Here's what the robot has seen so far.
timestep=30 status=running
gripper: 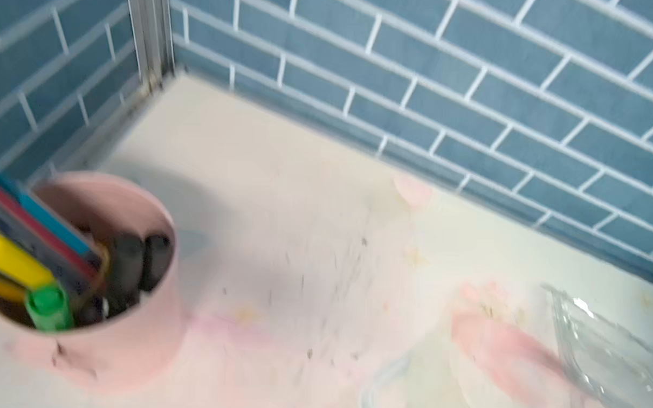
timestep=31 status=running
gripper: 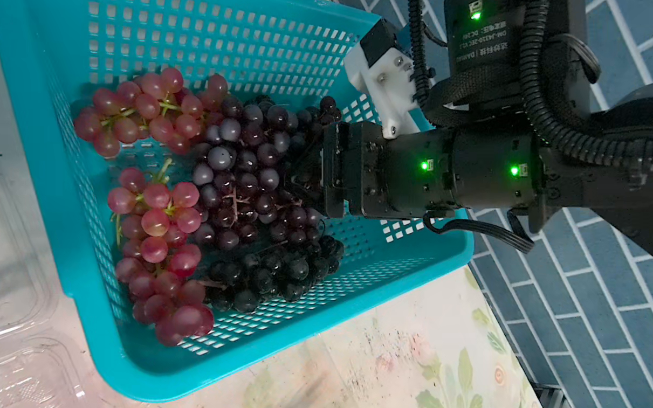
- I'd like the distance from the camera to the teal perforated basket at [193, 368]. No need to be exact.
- Approximately 19 centimetres
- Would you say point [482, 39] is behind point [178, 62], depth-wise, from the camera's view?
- No
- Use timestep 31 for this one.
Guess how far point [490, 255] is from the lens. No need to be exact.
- Approximately 59 centimetres
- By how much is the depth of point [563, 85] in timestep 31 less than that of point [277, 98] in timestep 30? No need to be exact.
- 31 centimetres
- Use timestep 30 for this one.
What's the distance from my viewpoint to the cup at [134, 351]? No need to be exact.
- Approximately 22 centimetres
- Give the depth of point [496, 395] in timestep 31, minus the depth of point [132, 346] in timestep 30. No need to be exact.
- 27 centimetres
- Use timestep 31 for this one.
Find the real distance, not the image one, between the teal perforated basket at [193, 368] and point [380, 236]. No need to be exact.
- Approximately 29 centimetres
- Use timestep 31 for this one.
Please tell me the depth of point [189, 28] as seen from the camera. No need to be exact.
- Approximately 31 centimetres
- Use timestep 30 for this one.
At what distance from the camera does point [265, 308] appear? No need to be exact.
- Approximately 32 centimetres
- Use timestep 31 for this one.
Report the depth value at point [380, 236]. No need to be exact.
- Approximately 44 centimetres
